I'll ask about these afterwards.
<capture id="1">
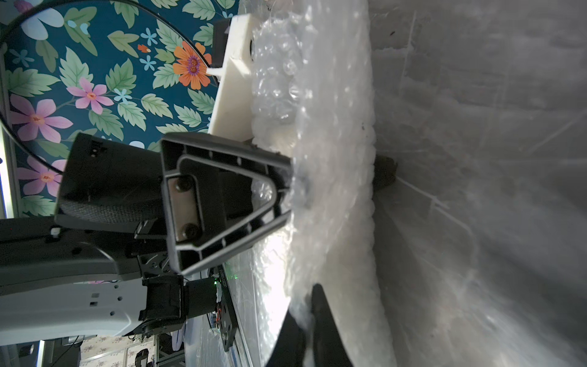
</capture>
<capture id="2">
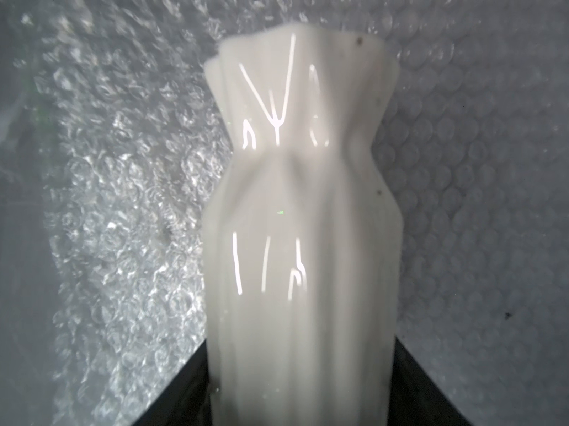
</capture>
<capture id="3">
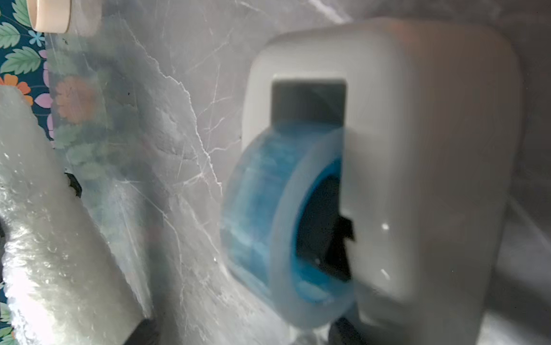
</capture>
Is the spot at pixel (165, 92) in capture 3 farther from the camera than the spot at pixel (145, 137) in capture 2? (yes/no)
Yes
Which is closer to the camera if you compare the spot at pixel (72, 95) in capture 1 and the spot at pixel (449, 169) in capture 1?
spot at pixel (449, 169) in capture 1
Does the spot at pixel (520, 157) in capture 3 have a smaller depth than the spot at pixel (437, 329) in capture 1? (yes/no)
Yes
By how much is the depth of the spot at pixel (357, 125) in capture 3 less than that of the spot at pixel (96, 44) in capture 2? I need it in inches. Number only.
1.1
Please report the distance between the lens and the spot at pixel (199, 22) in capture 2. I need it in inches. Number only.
3.7
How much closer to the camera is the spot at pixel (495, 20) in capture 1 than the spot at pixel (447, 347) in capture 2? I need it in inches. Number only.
0.9
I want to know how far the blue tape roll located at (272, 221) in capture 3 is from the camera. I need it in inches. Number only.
2.7
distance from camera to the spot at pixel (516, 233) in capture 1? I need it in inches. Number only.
3.7
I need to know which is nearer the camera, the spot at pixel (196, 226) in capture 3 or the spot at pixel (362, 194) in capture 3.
spot at pixel (362, 194) in capture 3
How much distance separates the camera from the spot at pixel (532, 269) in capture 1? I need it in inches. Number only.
3.5
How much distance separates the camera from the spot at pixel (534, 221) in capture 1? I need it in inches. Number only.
3.5
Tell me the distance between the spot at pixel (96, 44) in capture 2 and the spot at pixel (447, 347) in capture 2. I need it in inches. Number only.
8.2
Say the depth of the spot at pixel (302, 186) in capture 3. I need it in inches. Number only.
2.8
